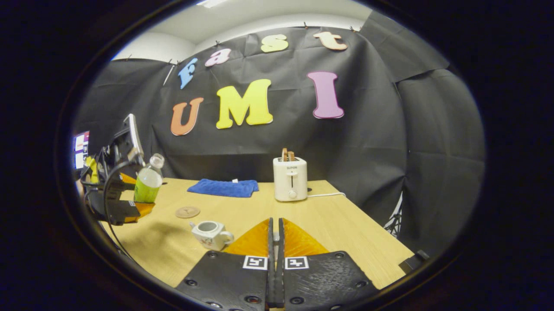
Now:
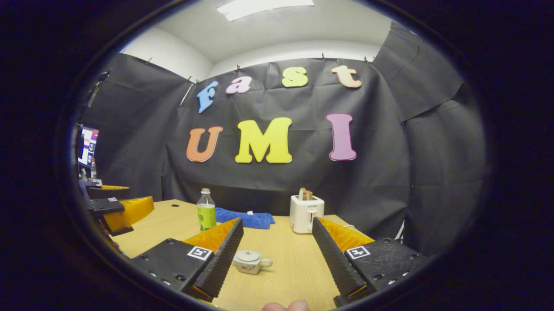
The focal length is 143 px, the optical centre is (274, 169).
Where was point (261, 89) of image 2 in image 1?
[240, 57]
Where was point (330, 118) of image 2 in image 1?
[311, 76]
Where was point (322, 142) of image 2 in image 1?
[305, 100]
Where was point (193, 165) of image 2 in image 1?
[178, 139]
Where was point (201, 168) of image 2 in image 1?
[185, 141]
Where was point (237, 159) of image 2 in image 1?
[218, 125]
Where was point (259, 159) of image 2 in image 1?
[239, 122]
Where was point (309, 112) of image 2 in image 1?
[290, 72]
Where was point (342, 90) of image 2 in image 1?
[325, 51]
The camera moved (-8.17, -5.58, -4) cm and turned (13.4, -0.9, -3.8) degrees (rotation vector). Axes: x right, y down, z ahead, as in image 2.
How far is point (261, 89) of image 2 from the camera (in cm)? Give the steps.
Match in image 1: (240, 57)
Lens distortion: too large to triangulate
Estimated depth ≈ 95.6 cm
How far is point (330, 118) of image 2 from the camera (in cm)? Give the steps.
Match in image 1: (311, 76)
Lens distortion: too large to triangulate
Estimated depth ≈ 75.4 cm
